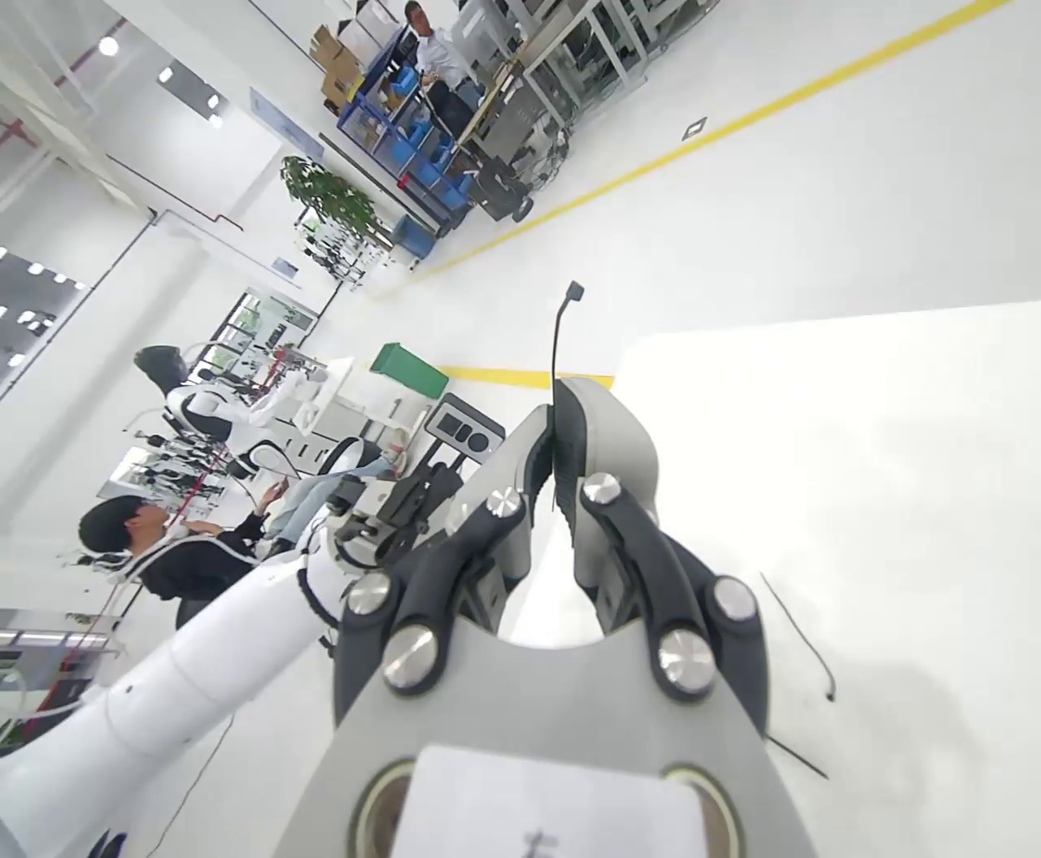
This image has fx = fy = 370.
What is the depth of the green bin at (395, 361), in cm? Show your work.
Actual size: about 49.3 cm
Edges: (378, 353), (444, 386)
Size in the image = sqrt((444 - 378)^2 + (386 - 353)^2) = 74 px
Distance = focal length * actual size / size in the image = 370 * 49.3 / 74 = 246.5 cm
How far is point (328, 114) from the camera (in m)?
3.95
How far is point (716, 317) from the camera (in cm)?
140.2
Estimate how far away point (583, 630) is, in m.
0.42
